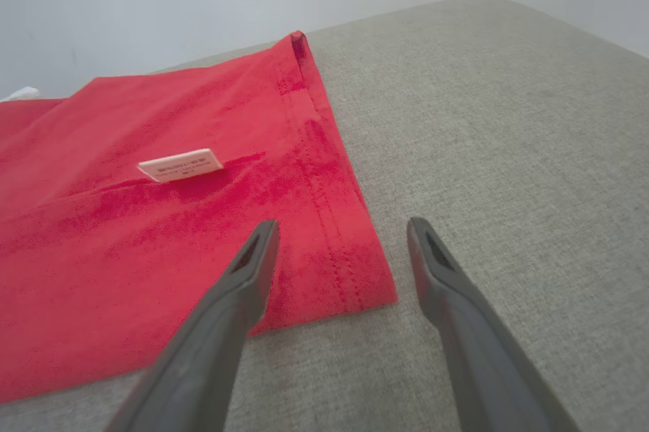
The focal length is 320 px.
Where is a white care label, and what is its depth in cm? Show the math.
Pixel: (181, 164)
Opposite edges: (145, 174), (217, 158)
Apparent size = √((217 − 145)² + (174 − 158)²) = 74 px
Actual size ≈ 3.1 cm
Depth = focal length × actual size ÷ apparent size = 320 × 3.1 ÷ 74 = 13.4 cm
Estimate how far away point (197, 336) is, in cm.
6.5
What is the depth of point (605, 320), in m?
0.10
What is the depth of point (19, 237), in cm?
13.7
